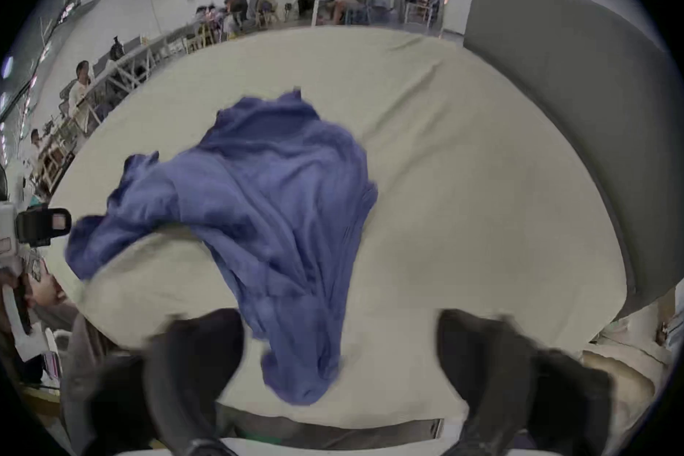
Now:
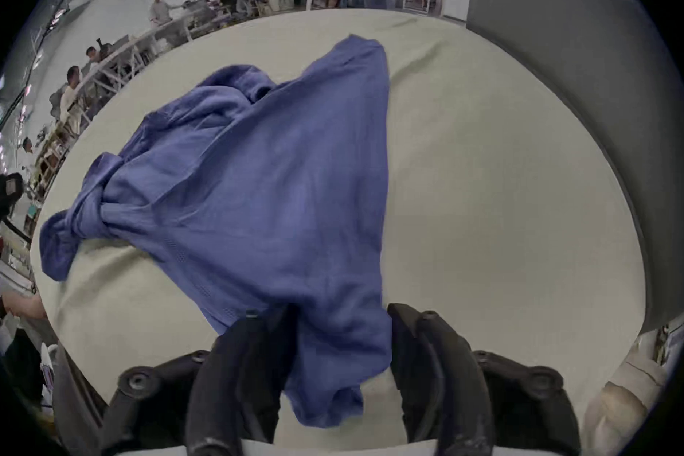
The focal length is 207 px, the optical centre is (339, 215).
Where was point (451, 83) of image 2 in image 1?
[440, 106]
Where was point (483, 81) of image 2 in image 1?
[467, 103]
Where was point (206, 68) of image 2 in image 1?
[237, 80]
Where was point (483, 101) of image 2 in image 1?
[464, 120]
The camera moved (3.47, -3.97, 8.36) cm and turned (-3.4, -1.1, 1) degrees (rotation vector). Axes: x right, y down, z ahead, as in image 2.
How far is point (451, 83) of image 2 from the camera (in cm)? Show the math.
Same point in image 1: (440, 106)
Lens distortion: too large to triangulate
Depth ~ 23.9 cm
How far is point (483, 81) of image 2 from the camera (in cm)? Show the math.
Same point in image 1: (467, 103)
Lens distortion: too large to triangulate
Depth ~ 25.5 cm
